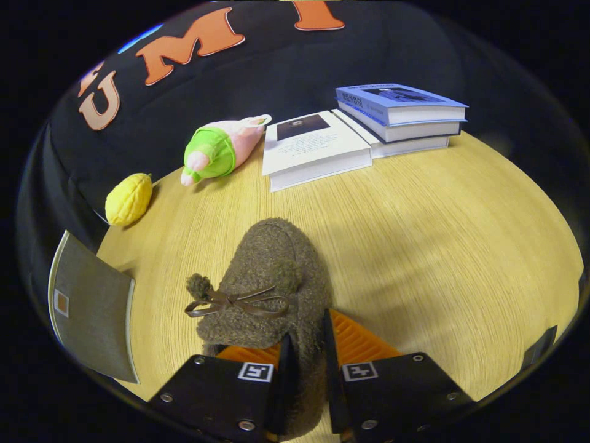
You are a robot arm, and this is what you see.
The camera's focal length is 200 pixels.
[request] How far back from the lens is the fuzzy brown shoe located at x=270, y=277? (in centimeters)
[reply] Roughly 13.6 cm.
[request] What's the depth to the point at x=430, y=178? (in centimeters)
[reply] I'd estimate 23.1 cm.
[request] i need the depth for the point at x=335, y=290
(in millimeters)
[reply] Roughly 175 mm.
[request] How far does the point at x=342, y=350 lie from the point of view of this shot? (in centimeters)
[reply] Somewhere near 8.2 cm.
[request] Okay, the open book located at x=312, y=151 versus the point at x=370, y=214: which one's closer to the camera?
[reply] Closer: the point at x=370, y=214
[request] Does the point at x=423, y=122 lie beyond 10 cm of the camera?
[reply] Yes
